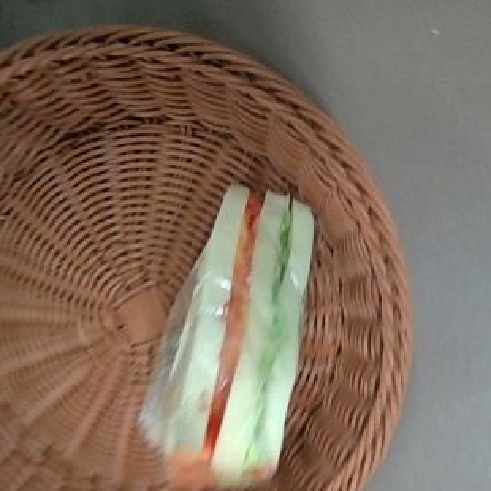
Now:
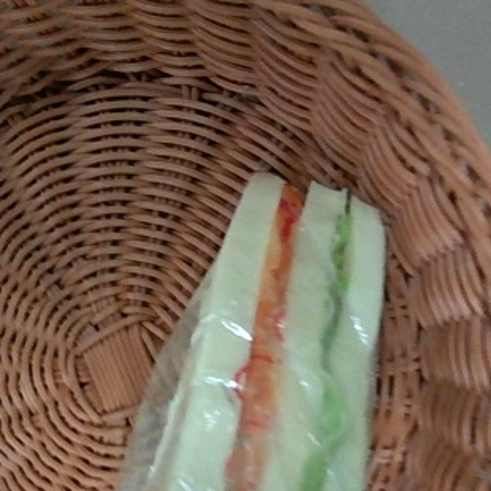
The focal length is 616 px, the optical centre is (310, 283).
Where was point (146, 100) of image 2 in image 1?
[157, 136]
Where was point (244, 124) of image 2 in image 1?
[223, 151]
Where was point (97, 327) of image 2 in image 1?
[128, 288]
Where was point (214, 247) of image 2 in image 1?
[205, 233]
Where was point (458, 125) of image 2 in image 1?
[351, 159]
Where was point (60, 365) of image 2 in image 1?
[103, 315]
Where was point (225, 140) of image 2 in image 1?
[210, 162]
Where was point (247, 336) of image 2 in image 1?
[228, 287]
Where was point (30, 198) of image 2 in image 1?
[79, 203]
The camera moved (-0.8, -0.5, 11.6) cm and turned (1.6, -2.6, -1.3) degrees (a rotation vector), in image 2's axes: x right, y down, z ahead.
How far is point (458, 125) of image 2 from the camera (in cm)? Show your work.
Match in image 1: (351, 159)
Lens distortion: small
Corrected for the turn = (351, 159) rotated by (-1.6, 2.6, 1.3) degrees = (382, 178)
Parallax in x = 382 - 458 = -76 px
Pixels from centre = 382 - 310 = 72 px
Depth = (focal length × move right - pixels from centre × move ahead) / parallax = (616 × (-0.8) - 72 × 11.6) / (-76) = (-492.8 - 835.2) / (-76) = -1328 / (-76) = 17.5 cm
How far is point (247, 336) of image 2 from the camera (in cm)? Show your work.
Match in image 1: (228, 287)
Lens distortion: small
Corrected for the turn = (228, 287) rotated by (-1.6, 2.6, 1.3) degrees = (256, 303)
Parallax in y = 303 - 336 = -33 px
Pixels from centre = 303 - 283 = 20 px
Depth = (focal length × move down - pixels from centre × move ahead) / parallax = (616 × (-0.5) - 20 × 11.6) / (-33) = (-308 - 232) / (-33) = -540 / (-33) = 16.4 cm
